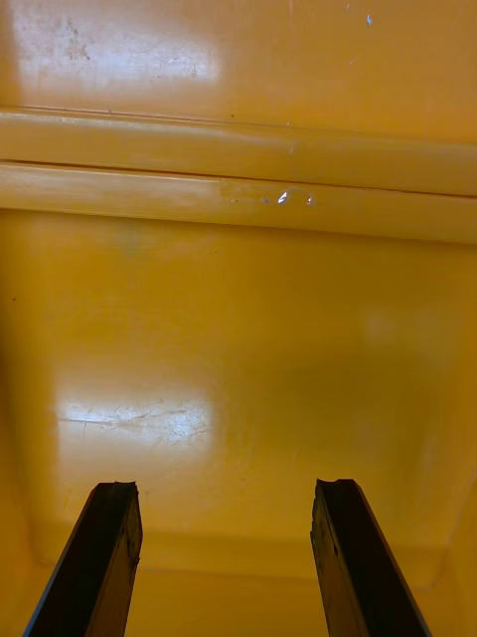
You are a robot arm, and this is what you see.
Prompt: Along the viewing direction, how far away is pixel (373, 478)?
Response: approx. 25.2cm

Prompt: How far is pixel (28, 602) from where the picture was taken?
Response: approx. 26.6cm

Prompt: Is pixel (377, 305) at less than 30cm from the camera? Answer yes or no.
Response: yes

Prompt: depth of pixel (394, 237)
Response: approx. 13.4cm

Prompt: What's the camera's distance to pixel (328, 441)?
Response: approx. 24.1cm

